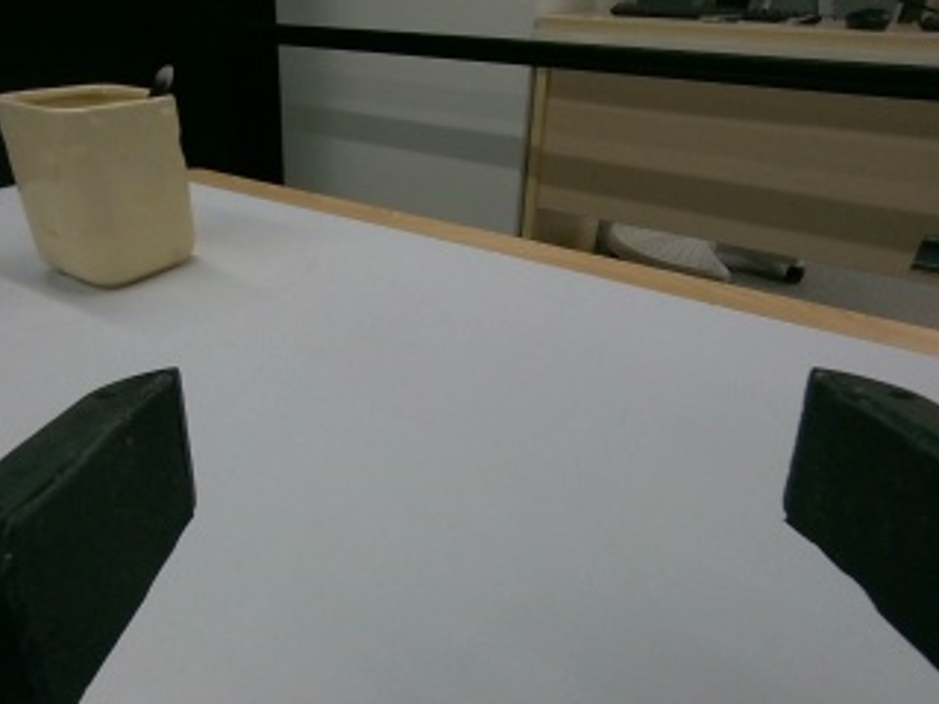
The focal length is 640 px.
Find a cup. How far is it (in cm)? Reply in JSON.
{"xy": [92, 136], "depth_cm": 35.5}
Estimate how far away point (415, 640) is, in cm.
18.9
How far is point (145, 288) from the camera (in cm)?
40.6
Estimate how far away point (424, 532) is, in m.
0.227
